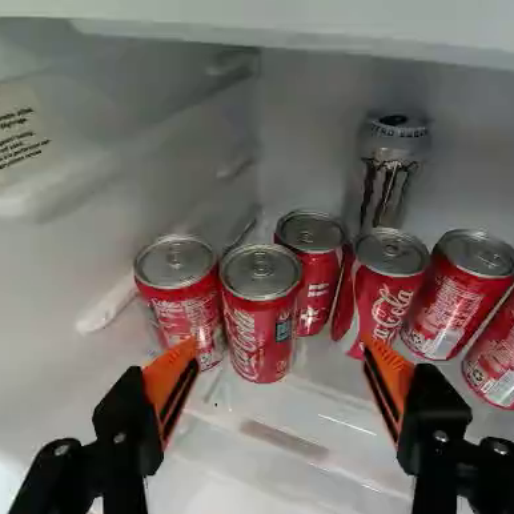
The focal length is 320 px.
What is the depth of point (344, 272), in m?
0.241
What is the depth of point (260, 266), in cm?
20.5
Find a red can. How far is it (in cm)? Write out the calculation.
Position in the image: (260, 324)
Edges: (223, 313), (294, 313)
Apparent size = 294 - 223 = 71 px
Real size ≈ 4.6 cm
Depth = focal length × real size / apparent size = 320 × 4.6 / 71 = 20.7 cm
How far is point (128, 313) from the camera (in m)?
0.230
